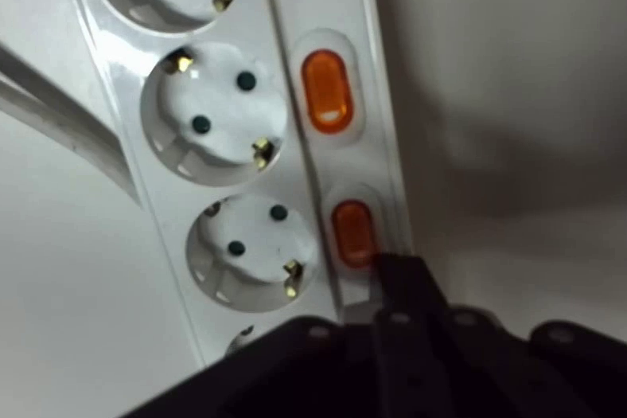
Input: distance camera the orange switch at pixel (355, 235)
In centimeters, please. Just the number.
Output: 17.0
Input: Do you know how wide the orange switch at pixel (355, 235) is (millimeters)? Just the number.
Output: 12
